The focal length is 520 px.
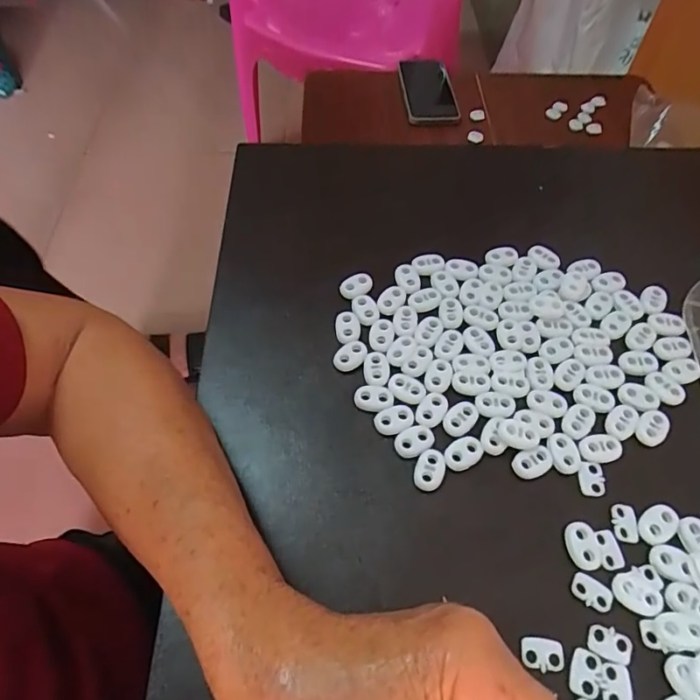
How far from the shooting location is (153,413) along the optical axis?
0.239 metres

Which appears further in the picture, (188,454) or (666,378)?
(666,378)

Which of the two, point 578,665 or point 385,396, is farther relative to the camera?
point 385,396

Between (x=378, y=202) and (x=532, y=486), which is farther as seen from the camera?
(x=378, y=202)

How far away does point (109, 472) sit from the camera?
230 millimetres

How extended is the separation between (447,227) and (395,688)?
35.6cm

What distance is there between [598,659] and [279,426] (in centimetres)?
18.9

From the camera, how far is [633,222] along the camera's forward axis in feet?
1.480

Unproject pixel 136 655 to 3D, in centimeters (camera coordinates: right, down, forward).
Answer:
(-15.4, 22.0, 37.1)

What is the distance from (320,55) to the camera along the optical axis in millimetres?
1261

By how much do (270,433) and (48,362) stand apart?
0.117 m

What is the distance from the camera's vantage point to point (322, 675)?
15.3cm

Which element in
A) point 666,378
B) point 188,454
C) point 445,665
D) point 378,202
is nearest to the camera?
point 445,665

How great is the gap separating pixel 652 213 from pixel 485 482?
320 millimetres

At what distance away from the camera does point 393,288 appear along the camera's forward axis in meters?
0.334

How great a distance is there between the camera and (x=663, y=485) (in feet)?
0.895

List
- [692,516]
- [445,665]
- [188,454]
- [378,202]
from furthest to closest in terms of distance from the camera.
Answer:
[378,202]
[692,516]
[188,454]
[445,665]

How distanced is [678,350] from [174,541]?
30.3 centimetres

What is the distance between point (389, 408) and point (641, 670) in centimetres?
16.7

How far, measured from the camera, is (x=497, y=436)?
28.4 centimetres

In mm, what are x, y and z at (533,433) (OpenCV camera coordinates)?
(100, 45, 280)

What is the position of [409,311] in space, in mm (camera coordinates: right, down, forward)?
(38, -25, 330)

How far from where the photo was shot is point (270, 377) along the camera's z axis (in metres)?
0.305
